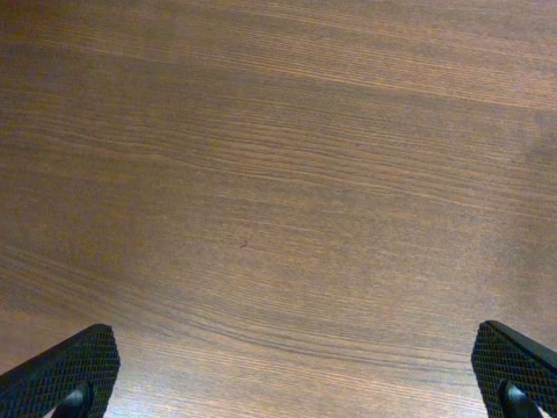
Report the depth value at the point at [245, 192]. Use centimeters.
37.9 centimetres
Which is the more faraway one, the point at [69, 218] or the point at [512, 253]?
The point at [69, 218]
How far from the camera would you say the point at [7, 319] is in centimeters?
40.0 centimetres
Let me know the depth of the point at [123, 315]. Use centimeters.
38.5 centimetres
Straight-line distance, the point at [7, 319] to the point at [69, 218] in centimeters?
12.2 centimetres
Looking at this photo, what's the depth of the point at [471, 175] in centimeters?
35.3 centimetres
